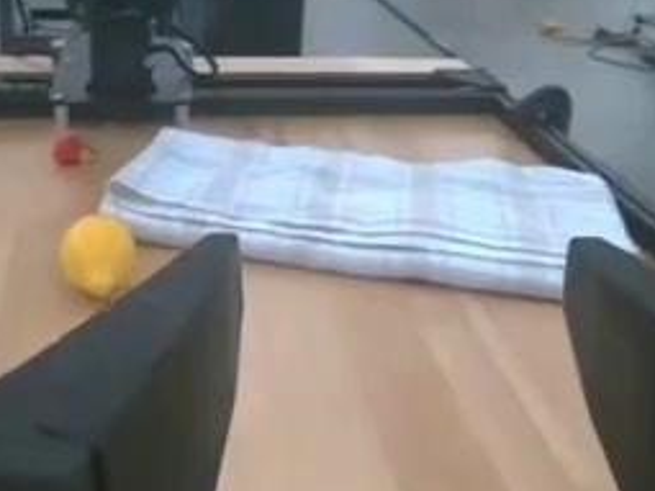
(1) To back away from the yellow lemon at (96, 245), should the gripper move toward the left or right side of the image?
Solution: right
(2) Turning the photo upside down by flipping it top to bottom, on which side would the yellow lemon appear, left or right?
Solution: left
